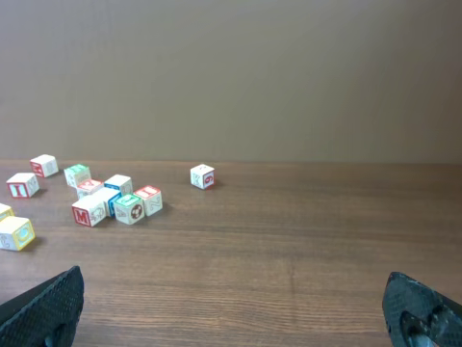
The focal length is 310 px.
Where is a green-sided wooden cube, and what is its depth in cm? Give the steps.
Location: (128, 203)
Edge pixels: (114, 211), (143, 207)
Size in the image = √((143 - 114)² + (211 - 207)²) = 29 px
Real size ≈ 3.9 cm
Distance = focal length × real size / size in the image = 310 × 3.9 / 29 = 41.7 cm
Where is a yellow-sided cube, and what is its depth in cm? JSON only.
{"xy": [12, 232], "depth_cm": 37.4}
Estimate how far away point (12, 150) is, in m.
0.639
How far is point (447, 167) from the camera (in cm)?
61.6
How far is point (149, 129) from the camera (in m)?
0.617
